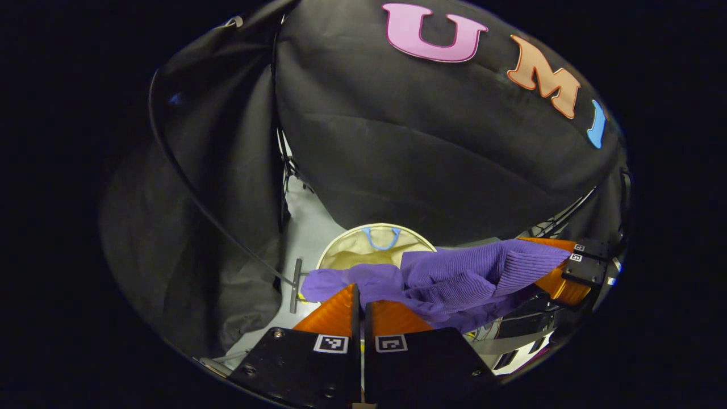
Estimate how far the round beige laundry hamper at pixel (363,250) lies from the spot at (253,196) in the physical scene.
[1] 730 mm
[2] 1506 mm
[3] 354 mm

3

Between the grey floor at pixel (304,227) and the spot at (268,149), how far is it?
[1] 1461 mm
[2] 355 mm
[3] 175 mm
[4] 720 mm

2

How far does the round beige laundry hamper at pixel (363,250) lie from the point of view of this shot?
[1] 406 mm
[2] 1849 mm
[3] 3946 mm
[4] 866 mm

1

Quick one: depth of the grey floor at pixel (304,227)?
[1] 177 mm
[2] 428 mm
[3] 276 mm
[4] 665 mm

4

Estimate the camera's range to the spot at (281,201).
[1] 266 mm
[2] 1281 mm
[3] 2814 mm
[4] 583 mm

4

Taking the spot at (245,225) as the closer one, how much farther is the spot at (514,235)?
[1] 42 mm
[2] 86 mm
[3] 176 mm

2

Figure out whether the spot at (296,137) or the spot at (427,197) is nearer the camera.
[1] the spot at (427,197)
[2] the spot at (296,137)

2

